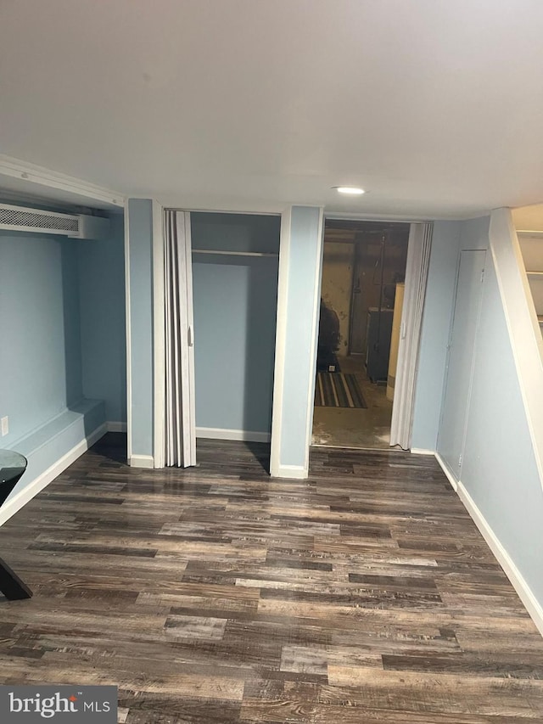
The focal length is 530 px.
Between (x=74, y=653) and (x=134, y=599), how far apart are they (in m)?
0.42

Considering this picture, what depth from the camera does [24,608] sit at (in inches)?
103

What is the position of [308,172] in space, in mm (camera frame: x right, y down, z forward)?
(156, -799, 2229)

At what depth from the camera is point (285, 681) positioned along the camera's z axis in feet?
7.37

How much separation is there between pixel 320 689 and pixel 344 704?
0.11 metres

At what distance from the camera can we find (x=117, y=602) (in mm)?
2689

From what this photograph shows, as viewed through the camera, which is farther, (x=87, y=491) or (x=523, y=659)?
(x=87, y=491)

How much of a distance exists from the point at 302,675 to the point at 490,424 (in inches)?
78.5

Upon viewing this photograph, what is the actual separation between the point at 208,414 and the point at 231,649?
2.74 metres

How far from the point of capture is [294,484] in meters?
4.16

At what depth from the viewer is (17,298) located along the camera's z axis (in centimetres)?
378

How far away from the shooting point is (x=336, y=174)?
223 cm

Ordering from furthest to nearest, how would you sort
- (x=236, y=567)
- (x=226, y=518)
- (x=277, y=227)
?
(x=277, y=227) > (x=226, y=518) > (x=236, y=567)

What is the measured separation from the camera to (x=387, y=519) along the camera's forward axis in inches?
143

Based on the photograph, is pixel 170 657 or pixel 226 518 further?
pixel 226 518

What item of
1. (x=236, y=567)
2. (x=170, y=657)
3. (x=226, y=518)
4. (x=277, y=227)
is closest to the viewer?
(x=170, y=657)

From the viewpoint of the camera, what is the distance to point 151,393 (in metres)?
4.22

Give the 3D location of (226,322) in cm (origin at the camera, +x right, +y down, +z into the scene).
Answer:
(-41, -36, 479)

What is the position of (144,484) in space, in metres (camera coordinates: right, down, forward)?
(-0.97, 0.93, 4.03)

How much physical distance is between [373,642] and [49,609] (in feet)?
5.21

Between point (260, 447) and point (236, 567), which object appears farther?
point (260, 447)

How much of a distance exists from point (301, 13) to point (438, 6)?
7.5 inches

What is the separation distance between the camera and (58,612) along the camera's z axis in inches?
102
